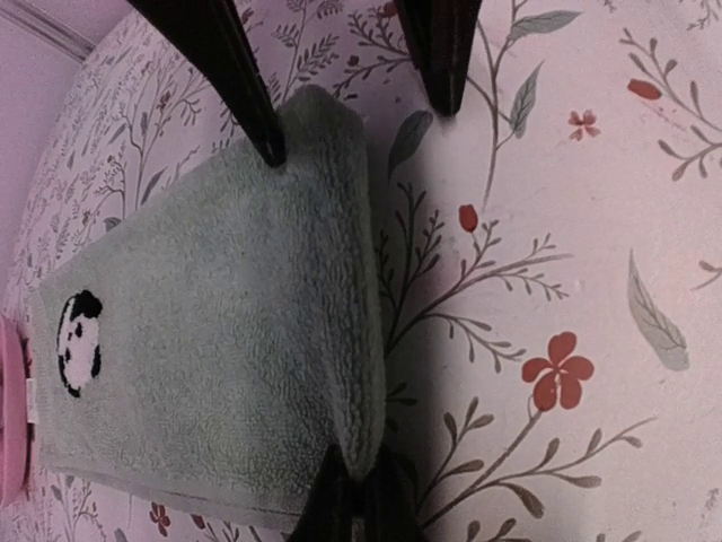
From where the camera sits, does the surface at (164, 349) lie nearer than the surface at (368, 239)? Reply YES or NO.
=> NO
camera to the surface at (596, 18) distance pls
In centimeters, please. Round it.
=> around 10 cm
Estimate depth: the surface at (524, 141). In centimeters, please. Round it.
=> around 10 cm
